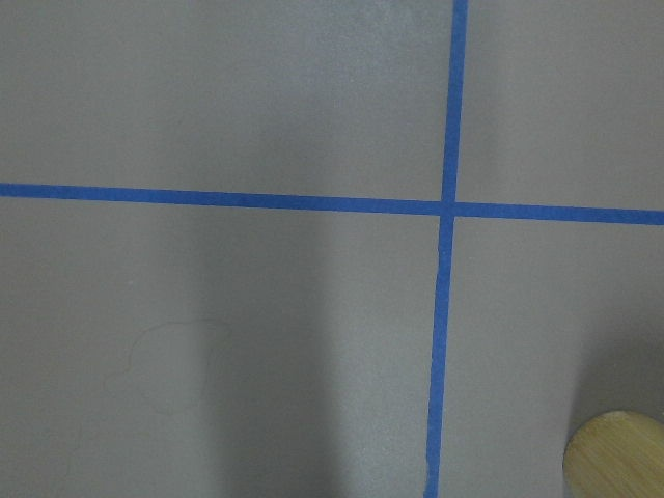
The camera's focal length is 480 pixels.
range to the spot at pixel <437, 143> (cm):
33.5
est. distance the spot at pixel <211, 237> to the spot at pixel <437, 143> (cm):
17.5
the spot at pixel <647, 250> z distance from camera (cm):
32.8
estimated 3D distance, the spot at pixel <247, 475> to the spot at pixel <299, 148> (cm):
24.2
distance camera to the spot at pixel <247, 475> (cm):
35.4
